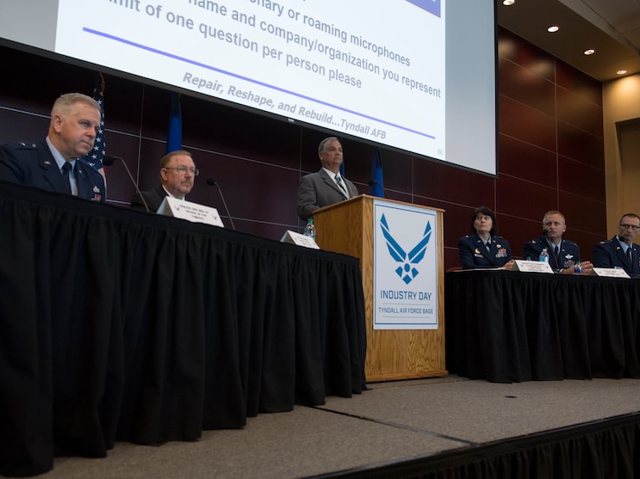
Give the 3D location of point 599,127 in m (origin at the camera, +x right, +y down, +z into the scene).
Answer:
(3.71, -1.48, 7.48)

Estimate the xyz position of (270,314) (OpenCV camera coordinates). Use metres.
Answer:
(-0.16, 0.24, 1.83)

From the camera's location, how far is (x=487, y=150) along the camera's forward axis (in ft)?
16.2

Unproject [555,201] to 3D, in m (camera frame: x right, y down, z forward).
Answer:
(2.79, -0.45, 6.69)

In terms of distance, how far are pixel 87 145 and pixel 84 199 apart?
0.85 m

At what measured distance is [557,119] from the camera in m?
6.82

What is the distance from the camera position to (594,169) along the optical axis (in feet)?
24.1

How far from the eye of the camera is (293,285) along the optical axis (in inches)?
77.3

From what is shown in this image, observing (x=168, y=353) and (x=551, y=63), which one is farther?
(x=551, y=63)

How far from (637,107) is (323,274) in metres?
6.77

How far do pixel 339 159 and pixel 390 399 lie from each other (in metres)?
1.75

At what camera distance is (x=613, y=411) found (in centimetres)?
203

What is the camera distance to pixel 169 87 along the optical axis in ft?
9.73

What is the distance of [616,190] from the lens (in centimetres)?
736

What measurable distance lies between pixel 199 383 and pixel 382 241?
1.38 metres

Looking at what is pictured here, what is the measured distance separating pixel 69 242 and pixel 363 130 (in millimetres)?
2795

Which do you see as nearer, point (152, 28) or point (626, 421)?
point (626, 421)

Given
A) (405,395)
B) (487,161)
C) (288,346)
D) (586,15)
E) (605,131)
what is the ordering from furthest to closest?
(605,131) > (586,15) > (487,161) > (405,395) > (288,346)

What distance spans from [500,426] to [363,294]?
0.91 meters

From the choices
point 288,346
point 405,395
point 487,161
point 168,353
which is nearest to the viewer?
point 168,353

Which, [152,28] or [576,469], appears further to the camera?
[152,28]

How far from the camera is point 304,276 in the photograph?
6.56ft

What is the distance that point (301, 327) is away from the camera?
1.93 metres
